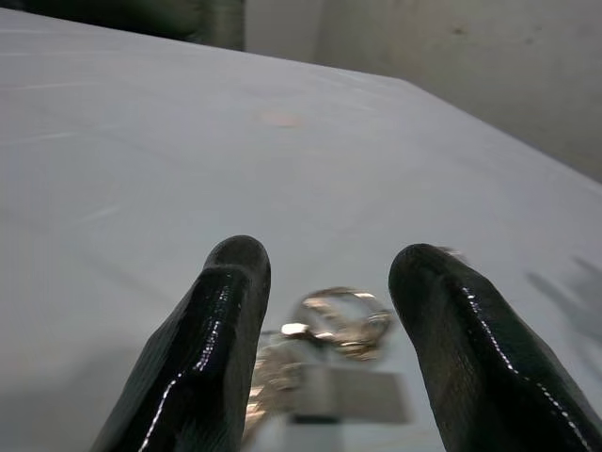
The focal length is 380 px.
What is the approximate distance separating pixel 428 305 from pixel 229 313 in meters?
0.043

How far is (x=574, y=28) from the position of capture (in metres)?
0.805

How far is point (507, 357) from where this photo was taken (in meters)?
0.060

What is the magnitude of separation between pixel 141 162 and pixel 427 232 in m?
0.208

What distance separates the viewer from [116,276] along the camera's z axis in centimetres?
17.2

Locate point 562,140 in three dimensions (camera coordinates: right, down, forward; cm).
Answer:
(55.9, -18.3, 82.7)

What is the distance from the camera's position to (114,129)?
0.306 metres

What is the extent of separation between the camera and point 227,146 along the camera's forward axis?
32.7 cm

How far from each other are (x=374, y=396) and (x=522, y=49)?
92.5 centimetres

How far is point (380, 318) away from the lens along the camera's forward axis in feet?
0.597

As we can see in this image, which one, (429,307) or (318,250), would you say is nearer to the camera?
(429,307)

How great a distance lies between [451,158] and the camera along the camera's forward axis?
0.433m

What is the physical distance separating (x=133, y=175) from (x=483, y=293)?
23.7 centimetres

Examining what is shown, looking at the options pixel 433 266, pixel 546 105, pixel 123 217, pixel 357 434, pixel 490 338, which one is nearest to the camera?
pixel 490 338

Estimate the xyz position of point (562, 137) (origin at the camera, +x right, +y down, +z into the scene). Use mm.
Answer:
(557, -189, 827)

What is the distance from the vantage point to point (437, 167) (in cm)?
39.6

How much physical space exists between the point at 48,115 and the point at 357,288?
11.05 inches

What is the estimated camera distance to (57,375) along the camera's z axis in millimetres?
128

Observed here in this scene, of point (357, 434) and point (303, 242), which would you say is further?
point (303, 242)

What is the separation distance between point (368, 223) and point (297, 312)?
0.108 meters

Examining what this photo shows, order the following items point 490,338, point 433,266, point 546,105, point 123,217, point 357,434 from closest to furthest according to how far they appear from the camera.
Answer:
point 490,338 < point 433,266 < point 357,434 < point 123,217 < point 546,105

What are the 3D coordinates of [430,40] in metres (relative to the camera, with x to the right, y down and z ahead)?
(0.312, -0.460, 0.952)

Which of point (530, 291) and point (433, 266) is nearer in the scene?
point (433, 266)
